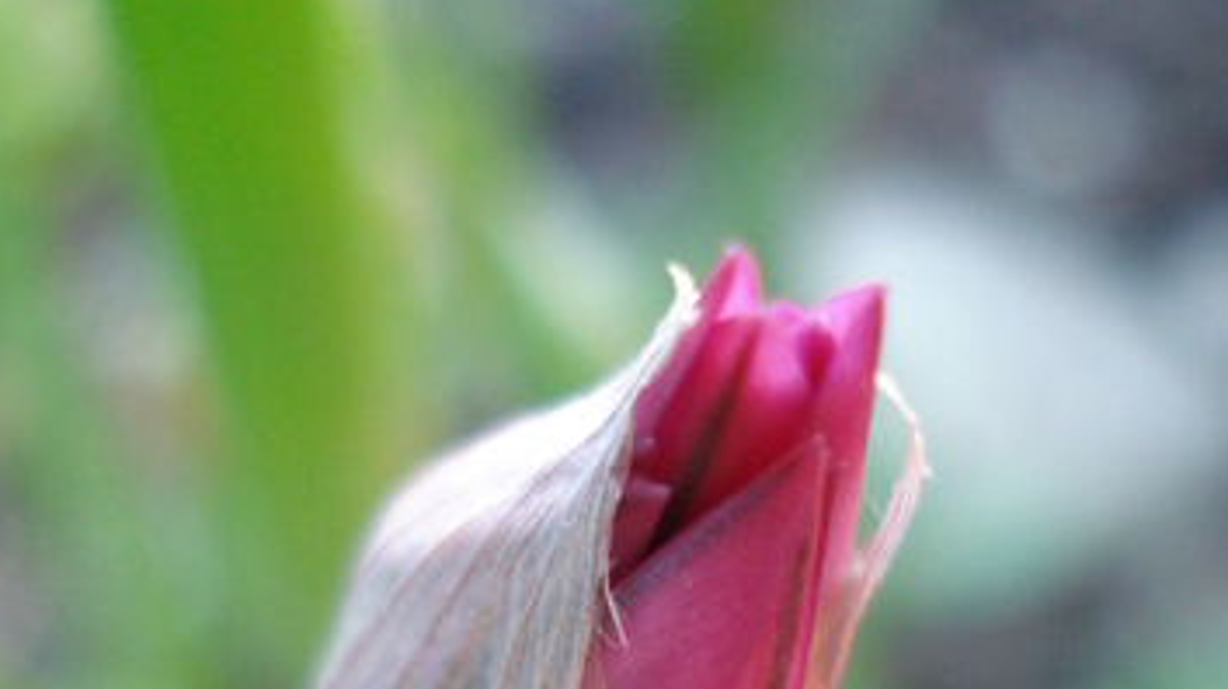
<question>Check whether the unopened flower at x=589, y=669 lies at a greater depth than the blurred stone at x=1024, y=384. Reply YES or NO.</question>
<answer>NO</answer>
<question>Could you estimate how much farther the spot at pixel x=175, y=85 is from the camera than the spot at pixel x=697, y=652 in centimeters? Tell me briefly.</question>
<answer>Close to 2.1 cm.</answer>
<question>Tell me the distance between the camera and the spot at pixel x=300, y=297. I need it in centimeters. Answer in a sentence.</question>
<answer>I'd estimate 8.2 cm.</answer>
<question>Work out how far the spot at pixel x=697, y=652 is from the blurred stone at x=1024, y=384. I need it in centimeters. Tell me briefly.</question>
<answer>roughly 9.8 cm</answer>
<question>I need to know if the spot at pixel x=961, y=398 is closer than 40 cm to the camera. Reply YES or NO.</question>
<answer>YES</answer>
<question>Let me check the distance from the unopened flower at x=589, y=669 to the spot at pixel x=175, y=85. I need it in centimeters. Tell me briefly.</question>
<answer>Roughly 3.0 cm in a straight line.</answer>
